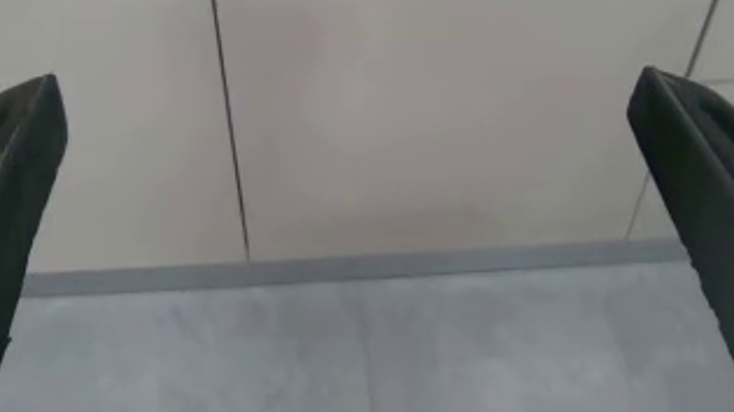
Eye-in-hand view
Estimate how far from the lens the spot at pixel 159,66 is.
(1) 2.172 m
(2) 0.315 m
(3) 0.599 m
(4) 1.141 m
3
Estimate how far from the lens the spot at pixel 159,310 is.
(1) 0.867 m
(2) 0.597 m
1
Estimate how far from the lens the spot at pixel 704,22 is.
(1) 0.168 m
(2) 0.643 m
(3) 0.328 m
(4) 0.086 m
2
